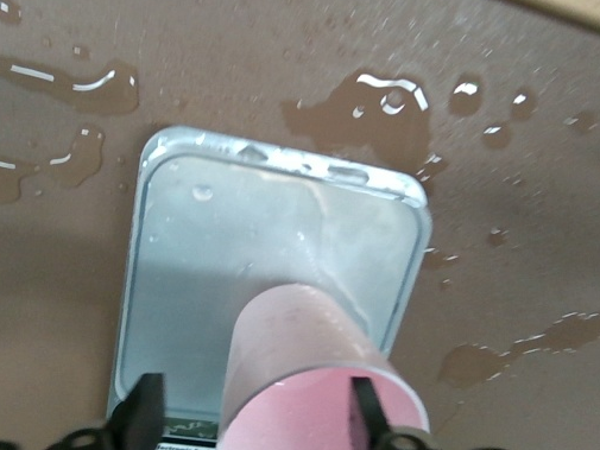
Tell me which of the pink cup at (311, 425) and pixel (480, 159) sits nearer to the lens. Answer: The pink cup at (311, 425).
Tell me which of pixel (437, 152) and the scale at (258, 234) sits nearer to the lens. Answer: The scale at (258, 234).
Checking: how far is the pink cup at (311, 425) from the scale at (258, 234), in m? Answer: 0.087 m.
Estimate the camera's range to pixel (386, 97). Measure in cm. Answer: 24.4 cm.
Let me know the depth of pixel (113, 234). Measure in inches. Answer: 9.7 in.
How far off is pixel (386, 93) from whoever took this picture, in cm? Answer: 24.4 cm.
